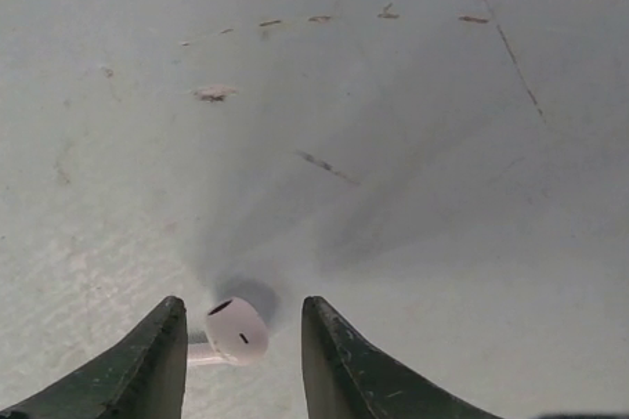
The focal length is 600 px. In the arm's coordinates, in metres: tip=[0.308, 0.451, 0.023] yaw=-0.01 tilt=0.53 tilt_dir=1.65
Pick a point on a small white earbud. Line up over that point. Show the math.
Small white earbud: at (237, 329)
Going straight down, the gripper lands at: (243, 288)
Gap right in the picture ≈ -0.002 m
Gap up in the picture ≈ -0.008 m
Picture right, in the arm's axes = (cos(yaw), sin(yaw)) = (cos(-0.01), sin(-0.01)) = (1.000, -0.010)
Picture up, in the arm's axes = (-sin(yaw), cos(yaw)) = (0.010, 1.000)
Move = gap right × picture right + gap up × picture up = -0.002 × (1.000, -0.010) + (-0.008) × (0.010, 1.000) = (-0.002, -0.008) m
Target = tip + move = (0.308, 0.451) + (-0.002, -0.008) = (0.306, 0.443) m
Length of the move = √((-0.002)² + (-0.008)²) = 0.008 m
Lined up already (within 0.02 m)? 0.008 < 0.02, so yes
